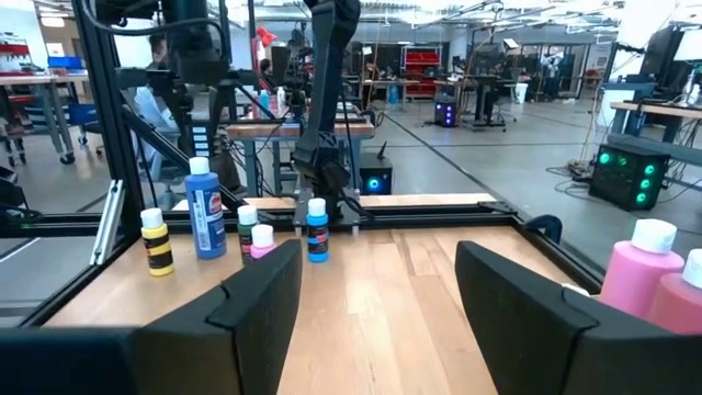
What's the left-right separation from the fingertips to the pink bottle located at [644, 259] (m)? 0.245 m to the right.
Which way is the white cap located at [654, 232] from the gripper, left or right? Right.
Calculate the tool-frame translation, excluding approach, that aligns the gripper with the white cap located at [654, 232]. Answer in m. 0.253 m to the right, 0.082 m down.
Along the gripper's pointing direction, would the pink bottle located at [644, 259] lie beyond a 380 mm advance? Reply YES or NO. NO.
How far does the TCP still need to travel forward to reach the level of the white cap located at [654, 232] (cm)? 18.0 cm.
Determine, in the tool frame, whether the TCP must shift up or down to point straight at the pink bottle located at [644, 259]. Down.
